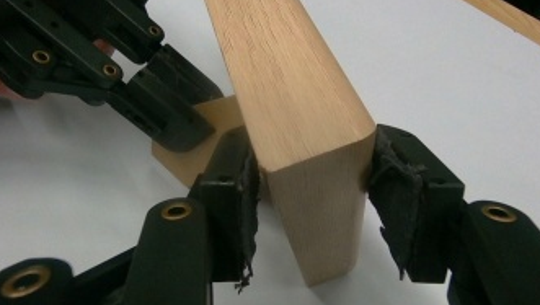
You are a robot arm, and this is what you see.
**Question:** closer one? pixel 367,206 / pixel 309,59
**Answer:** Pixel 309,59

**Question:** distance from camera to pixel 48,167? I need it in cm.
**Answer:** 20.2 cm

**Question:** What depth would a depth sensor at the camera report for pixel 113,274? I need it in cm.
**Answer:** 6.5 cm

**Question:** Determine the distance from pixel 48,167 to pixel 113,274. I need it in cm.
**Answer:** 16.8 cm

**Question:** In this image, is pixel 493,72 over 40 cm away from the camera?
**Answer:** No

